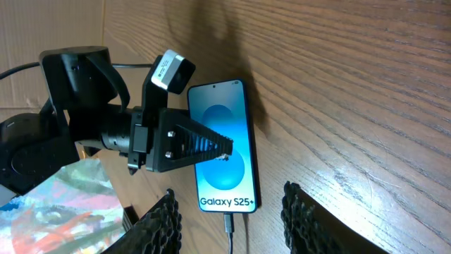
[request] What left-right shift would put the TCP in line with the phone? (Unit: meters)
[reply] left 0.01
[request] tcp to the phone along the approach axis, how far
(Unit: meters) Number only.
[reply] 0.19
